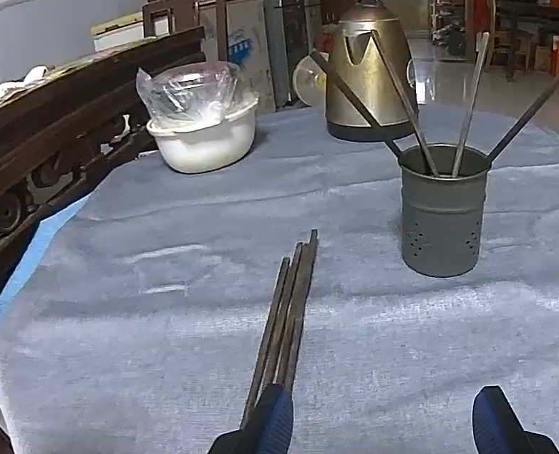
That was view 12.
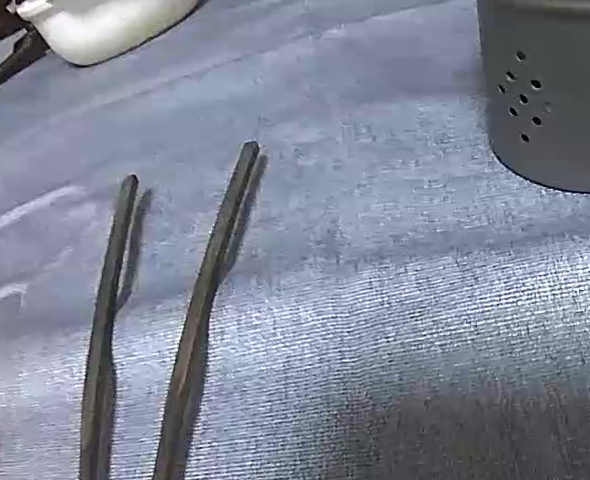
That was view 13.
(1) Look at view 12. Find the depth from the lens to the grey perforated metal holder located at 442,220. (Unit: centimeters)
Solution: approx. 34.1 cm
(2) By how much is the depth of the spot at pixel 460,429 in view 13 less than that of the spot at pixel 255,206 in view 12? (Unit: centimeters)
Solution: 41.2 cm
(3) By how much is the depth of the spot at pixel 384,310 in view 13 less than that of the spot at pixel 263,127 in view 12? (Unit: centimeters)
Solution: 65.8 cm
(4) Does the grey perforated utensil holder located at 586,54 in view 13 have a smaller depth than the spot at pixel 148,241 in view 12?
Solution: yes
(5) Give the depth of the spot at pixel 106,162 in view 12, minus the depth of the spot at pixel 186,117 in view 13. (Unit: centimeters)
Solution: 46.5 cm
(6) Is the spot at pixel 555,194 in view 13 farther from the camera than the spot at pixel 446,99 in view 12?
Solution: no
